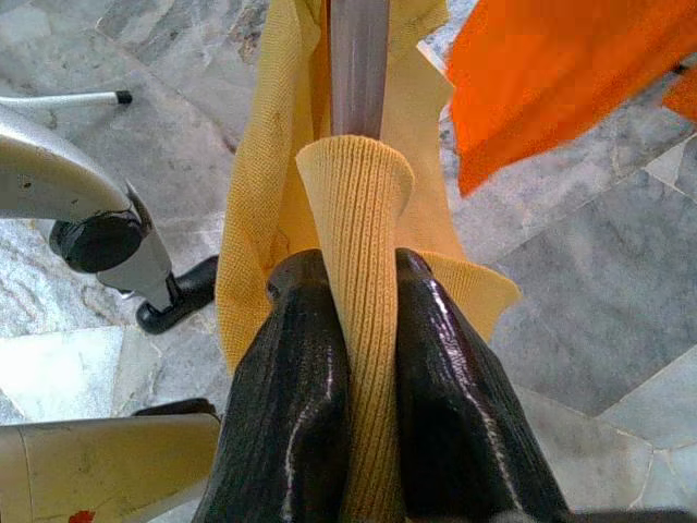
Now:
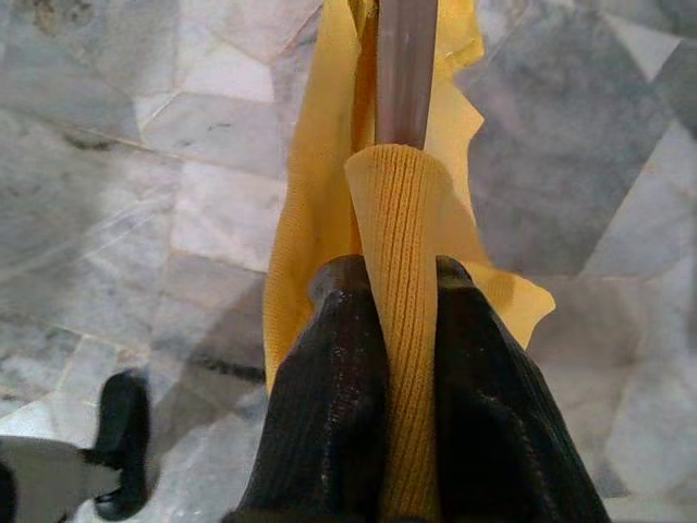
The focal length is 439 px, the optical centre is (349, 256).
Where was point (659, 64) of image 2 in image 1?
out of view
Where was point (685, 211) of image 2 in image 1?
out of view
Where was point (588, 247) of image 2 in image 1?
[612, 397]
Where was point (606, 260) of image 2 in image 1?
[625, 415]
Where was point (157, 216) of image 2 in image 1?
hidden
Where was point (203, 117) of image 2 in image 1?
hidden
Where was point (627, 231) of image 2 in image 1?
[655, 398]
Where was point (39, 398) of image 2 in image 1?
[120, 325]
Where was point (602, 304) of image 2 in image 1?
[608, 453]
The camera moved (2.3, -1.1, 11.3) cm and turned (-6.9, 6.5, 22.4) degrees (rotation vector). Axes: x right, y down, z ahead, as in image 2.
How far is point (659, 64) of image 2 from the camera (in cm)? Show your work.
In image 1: out of view, so can't triangulate
Depth by eye ≈ 76.2 cm
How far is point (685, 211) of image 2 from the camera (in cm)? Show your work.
In image 1: out of view, so can't triangulate
Depth by eye ≈ 71.4 cm
